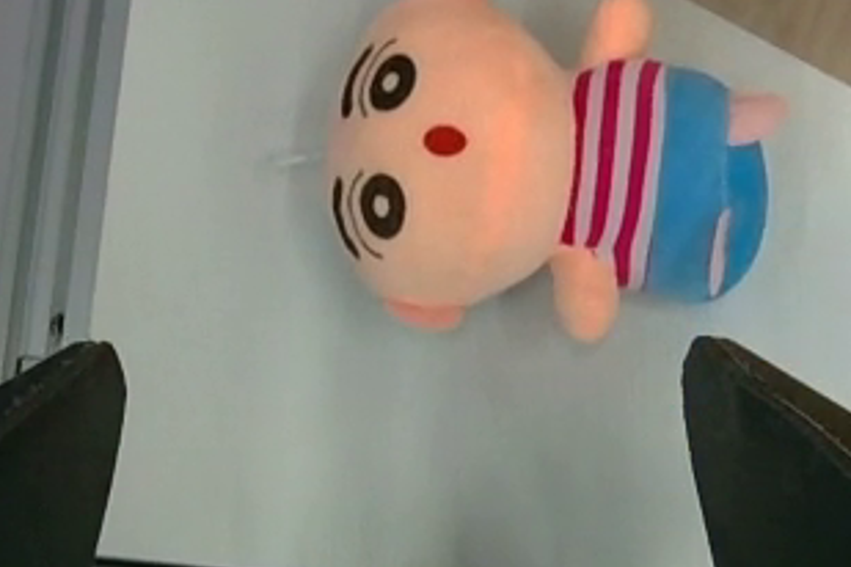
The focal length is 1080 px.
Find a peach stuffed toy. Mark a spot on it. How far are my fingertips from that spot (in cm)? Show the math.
Where the fingertips would meet: at (398, 368), depth ≈ 14.9 cm
Peach stuffed toy: at (483, 161), depth ≈ 37.5 cm
Forward = object depth - fingertip depth = 37.5 - 14.9 = 22.6 cm
Right of the fingertips ≈ 3.1 cm
Down from the fingertips ≈ -4.3 cm
Straight-line distance = √(forward² + right² + down²) = √(22.6² + 3.1² + (-4.3)²) = 23.2 cm
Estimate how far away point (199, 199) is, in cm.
49.4
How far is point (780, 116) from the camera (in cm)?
37.8
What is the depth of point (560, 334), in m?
0.446
